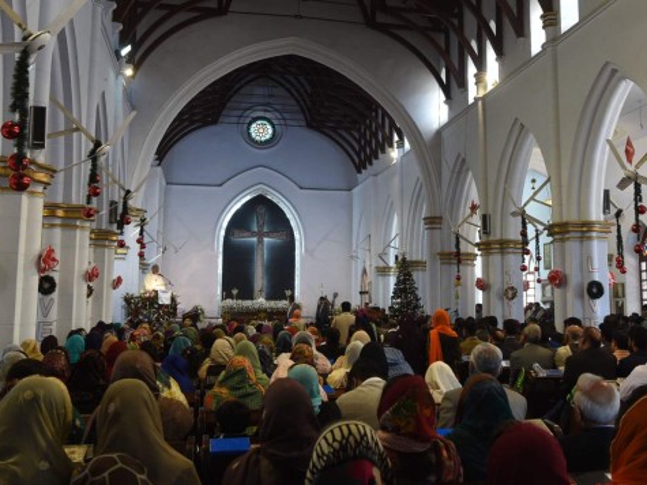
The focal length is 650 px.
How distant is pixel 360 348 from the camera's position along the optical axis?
6.42 metres

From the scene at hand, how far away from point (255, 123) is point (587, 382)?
94.0 ft

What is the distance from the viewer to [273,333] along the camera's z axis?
1136 cm

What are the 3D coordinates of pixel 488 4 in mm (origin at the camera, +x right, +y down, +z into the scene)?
(4349, -6269, 16960)

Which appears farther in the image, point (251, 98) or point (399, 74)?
point (251, 98)

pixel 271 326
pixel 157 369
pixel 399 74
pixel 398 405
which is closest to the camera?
pixel 398 405

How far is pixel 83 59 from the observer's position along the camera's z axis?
11.8 m

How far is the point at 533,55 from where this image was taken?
1444cm

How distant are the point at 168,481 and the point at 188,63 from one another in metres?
18.1

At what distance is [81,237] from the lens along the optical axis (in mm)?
12467

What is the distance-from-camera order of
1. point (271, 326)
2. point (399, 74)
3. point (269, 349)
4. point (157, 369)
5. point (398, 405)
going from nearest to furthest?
point (398, 405)
point (157, 369)
point (269, 349)
point (271, 326)
point (399, 74)

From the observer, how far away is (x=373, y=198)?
28063 mm

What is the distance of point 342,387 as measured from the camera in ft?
20.9

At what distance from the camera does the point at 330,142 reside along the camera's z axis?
103 feet

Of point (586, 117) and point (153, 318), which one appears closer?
point (586, 117)

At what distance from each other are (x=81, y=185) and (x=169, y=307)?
857cm

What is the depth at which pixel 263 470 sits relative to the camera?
2.46 metres

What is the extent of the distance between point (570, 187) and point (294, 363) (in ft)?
29.0

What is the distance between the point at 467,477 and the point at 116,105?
15.3 meters

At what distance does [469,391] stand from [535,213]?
2247cm

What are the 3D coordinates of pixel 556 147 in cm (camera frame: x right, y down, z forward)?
(481, -196, 1324)

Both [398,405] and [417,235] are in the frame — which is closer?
[398,405]

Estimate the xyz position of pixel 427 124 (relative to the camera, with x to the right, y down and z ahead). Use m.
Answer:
(3.28, -3.73, 20.41)
